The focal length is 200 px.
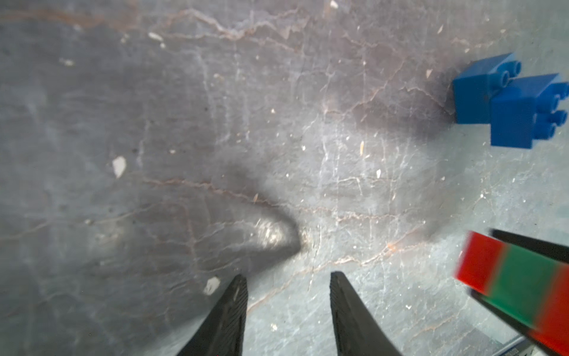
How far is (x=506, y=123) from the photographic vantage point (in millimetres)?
123

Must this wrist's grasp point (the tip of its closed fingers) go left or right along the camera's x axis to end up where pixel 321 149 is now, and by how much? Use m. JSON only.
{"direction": "right", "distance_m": 0.018}

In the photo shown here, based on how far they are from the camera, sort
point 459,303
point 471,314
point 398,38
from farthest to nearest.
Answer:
point 471,314
point 459,303
point 398,38

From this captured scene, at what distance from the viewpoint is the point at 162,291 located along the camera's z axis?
82 millimetres

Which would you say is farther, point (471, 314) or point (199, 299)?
point (471, 314)

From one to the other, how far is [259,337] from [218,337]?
0.059 metres

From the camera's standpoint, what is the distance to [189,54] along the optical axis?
0.071m

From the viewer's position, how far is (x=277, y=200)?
96 millimetres

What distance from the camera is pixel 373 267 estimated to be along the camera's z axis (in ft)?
0.450

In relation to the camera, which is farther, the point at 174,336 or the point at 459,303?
the point at 459,303

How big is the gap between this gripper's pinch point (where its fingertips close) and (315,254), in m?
0.025

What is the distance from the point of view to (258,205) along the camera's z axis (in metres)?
0.093

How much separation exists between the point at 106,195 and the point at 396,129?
144mm

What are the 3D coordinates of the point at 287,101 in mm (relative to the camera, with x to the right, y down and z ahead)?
(0, -30, 89)

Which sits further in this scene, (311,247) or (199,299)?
(311,247)

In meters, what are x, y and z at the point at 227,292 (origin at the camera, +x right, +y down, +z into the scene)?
(-0.023, 0.044, 0.078)

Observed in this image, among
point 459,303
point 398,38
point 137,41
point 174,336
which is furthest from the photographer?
point 459,303

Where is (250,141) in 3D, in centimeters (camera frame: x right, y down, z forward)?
(-1.5, -1.3, 8.6)

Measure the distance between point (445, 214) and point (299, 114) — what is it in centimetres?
15.5

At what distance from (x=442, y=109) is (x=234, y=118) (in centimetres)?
14.3

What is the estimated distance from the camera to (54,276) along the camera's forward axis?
0.066 m

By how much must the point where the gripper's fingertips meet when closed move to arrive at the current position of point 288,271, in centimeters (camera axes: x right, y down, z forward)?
(0.1, -0.1, 1.2)

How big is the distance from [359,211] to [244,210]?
0.071 meters

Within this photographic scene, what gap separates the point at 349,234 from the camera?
121mm

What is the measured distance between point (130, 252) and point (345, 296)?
82mm

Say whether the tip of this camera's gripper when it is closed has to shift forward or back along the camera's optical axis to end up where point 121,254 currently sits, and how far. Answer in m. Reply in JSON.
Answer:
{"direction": "back", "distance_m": 0.022}

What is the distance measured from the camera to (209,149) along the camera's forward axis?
7.9cm
